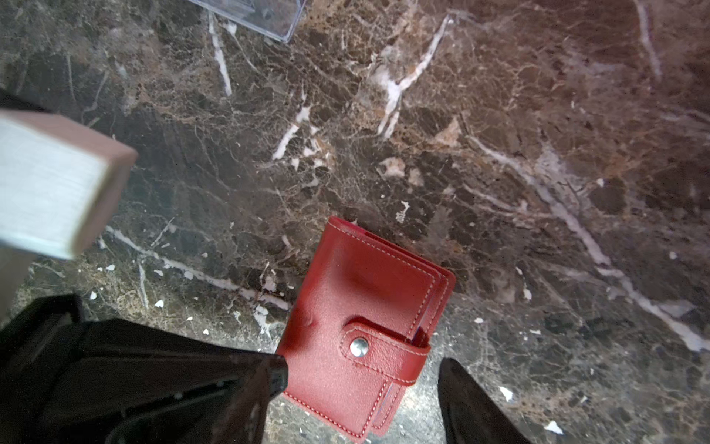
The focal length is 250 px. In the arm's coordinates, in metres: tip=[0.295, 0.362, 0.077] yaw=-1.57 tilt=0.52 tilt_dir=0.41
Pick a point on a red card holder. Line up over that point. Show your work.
Red card holder: at (375, 293)
Where the gripper would land: (370, 329)
Offset right in the picture ≈ 0.003 m
Offset up in the picture ≈ 0.018 m
Picture right, in the arm's axes = (cos(yaw), sin(yaw)) = (cos(-1.57), sin(-1.57)) = (0.001, -1.000)
Picture up, in the arm's axes = (-sin(yaw), cos(yaw)) = (1.000, 0.001)
Move = offset right · picture right + offset up · picture up = 0.003 · (0.001, -1.000) + 0.018 · (1.000, 0.001) = (0.018, -0.003) m
Target = tip + move = (0.295, 0.362) + (0.018, -0.003) = (0.313, 0.359) m
Distance to move = √(0.018² + (-0.003)²) = 0.018 m
Lined up to begin with (within 0.02 m)? 0.018 < 0.02, so yes
